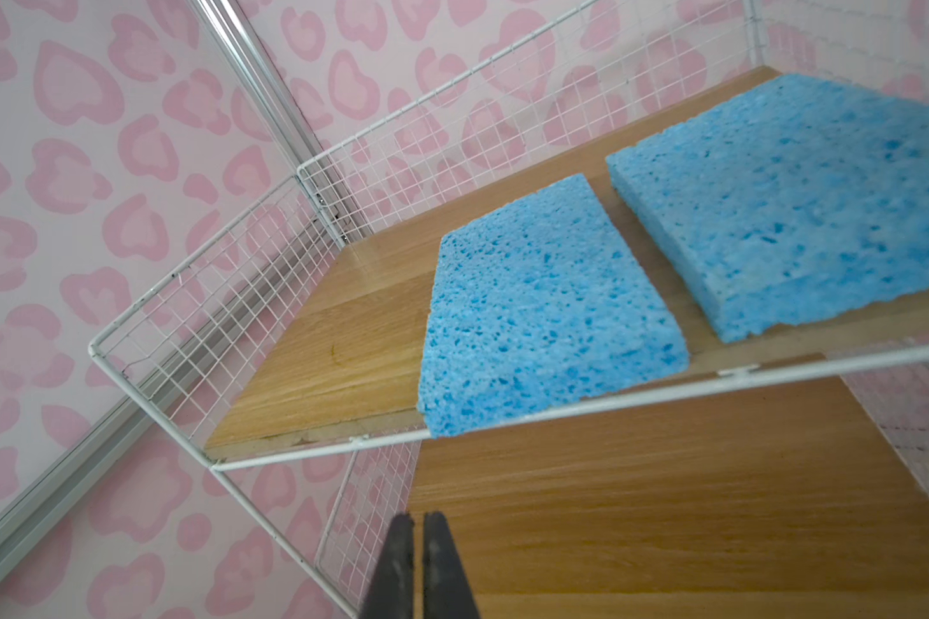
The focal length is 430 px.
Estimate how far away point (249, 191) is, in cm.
53.8
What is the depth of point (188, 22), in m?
0.499
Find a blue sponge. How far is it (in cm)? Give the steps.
Location: (552, 327)
Edges: (426, 335), (641, 269)
Size in pixels = sqrt((641 - 426)^2 + (335 - 269)^2) = 225 px
Real size: about 7.5 cm
Distance = focal length * real size / size in pixels = 430 * 7.5 / 225 = 14.3 cm
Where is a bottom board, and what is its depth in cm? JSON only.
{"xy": [726, 521], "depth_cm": 22.3}
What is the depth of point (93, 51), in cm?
42.6
